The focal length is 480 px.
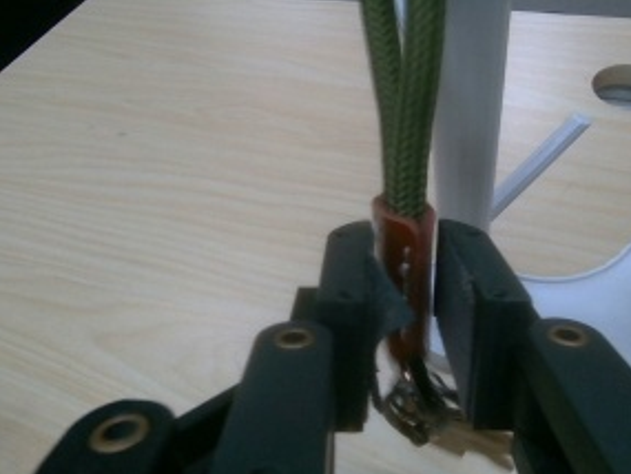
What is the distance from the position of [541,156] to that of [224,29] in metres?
0.370

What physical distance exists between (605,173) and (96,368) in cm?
31.5

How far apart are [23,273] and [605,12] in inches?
61.90

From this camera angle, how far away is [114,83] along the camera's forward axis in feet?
1.458

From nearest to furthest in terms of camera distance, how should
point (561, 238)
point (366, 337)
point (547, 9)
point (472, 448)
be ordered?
point (366, 337) < point (472, 448) < point (561, 238) < point (547, 9)

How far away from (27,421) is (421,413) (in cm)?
25.3

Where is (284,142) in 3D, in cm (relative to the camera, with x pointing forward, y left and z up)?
(34.9, 2.1, 6.8)

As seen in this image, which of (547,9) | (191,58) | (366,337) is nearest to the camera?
(366,337)

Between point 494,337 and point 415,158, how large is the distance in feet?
0.113

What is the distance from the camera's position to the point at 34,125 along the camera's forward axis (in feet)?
1.421

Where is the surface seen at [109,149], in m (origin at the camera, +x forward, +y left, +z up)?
(0.389, 0.159, 0.069)

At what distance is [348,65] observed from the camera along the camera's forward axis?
1.266ft

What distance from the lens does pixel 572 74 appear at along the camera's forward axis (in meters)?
0.325

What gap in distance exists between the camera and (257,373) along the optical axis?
0.212 ft

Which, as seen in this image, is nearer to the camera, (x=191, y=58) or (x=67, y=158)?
(x=67, y=158)

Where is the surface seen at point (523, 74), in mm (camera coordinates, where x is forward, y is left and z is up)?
(336, -152, 119)

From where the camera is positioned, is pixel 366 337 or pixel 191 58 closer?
pixel 366 337

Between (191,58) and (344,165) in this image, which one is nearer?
(344,165)

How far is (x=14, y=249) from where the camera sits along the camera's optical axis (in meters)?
0.349

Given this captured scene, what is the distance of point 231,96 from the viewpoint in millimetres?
395

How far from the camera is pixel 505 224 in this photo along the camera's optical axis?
26.8 centimetres

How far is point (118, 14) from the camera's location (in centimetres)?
52.1

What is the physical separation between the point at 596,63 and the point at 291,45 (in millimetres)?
245
